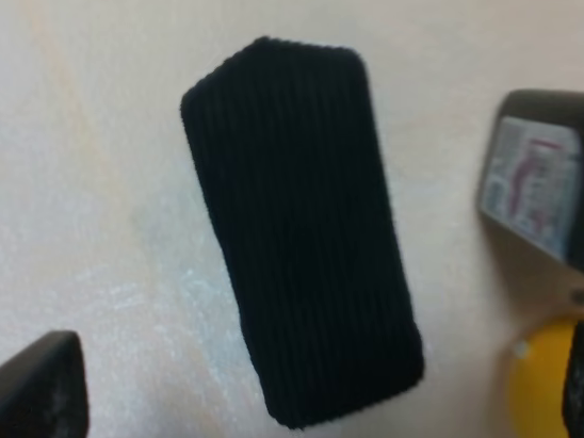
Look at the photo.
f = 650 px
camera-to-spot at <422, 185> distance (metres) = 0.211
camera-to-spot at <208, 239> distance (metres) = 0.213
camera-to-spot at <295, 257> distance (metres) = 0.210
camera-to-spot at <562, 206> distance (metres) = 0.157
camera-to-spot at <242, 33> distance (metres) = 0.198
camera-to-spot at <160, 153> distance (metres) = 0.207
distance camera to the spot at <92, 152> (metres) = 0.206
